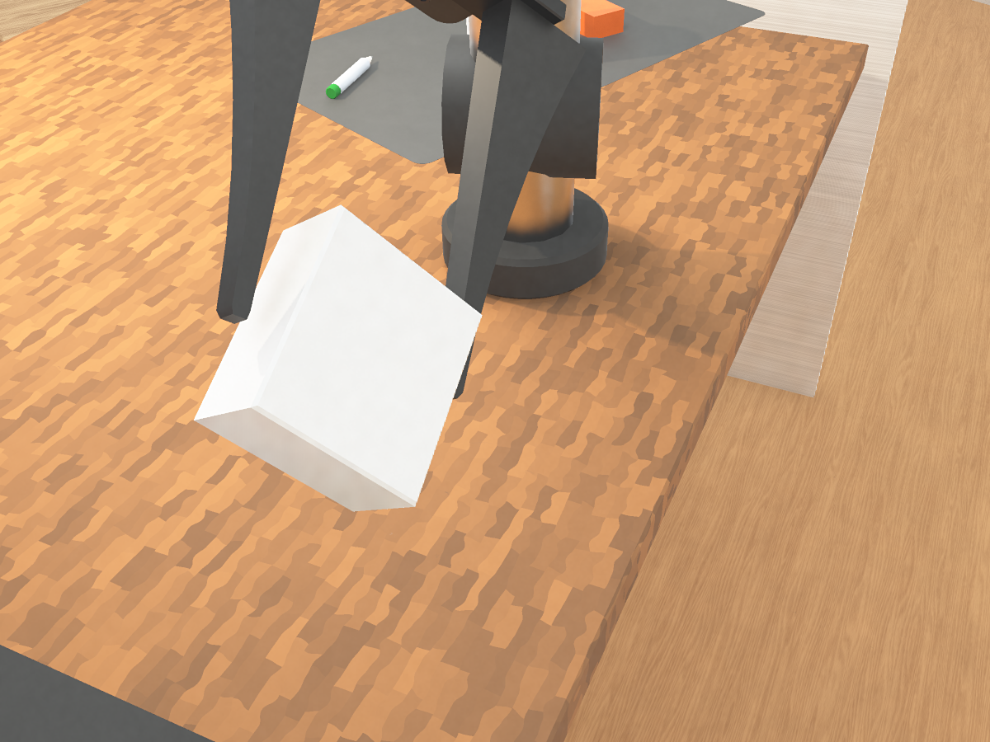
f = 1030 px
Operator: How far do you reckon the marker at pixel column 348, row 77 is from the block at pixel column 343, row 364 (mm)?
Robot: 899 millimeters
Operator: Depth of the block at pixel column 343, row 364 from the viewer (mm)?
Robot: 224 millimeters
Operator: What depth would a depth sensor at the camera report for the marker at pixel column 348, row 77 (mm)?
Robot: 1063 millimeters
Operator: Depth of the point at column 368, row 341 from the viewer (mm)?
Robot: 229 millimeters
Operator: Please tell me the depth of the point at column 310, row 265 as seen from the camera. Report lengths in mm.
Robot: 225 millimeters
Operator: Find the depth of the point at column 143, row 396. Report lengths in mm.
Robot: 688 millimeters
Operator: From the camera, how far is the point at column 527, row 248 (mm)?
Robot: 758 millimeters
